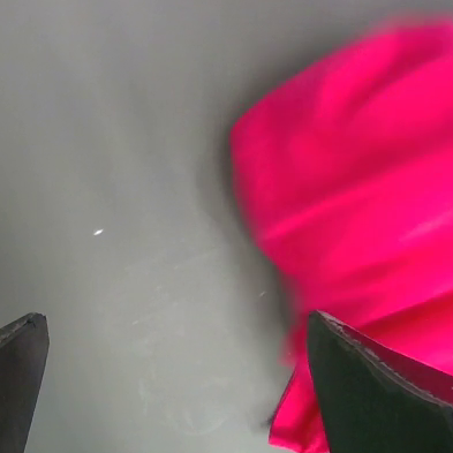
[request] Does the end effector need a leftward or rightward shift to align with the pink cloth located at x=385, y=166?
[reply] Right
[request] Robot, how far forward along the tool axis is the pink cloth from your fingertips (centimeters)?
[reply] 10.9 centimeters
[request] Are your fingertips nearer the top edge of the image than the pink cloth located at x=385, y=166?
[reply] No
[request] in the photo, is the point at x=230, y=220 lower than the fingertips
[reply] No
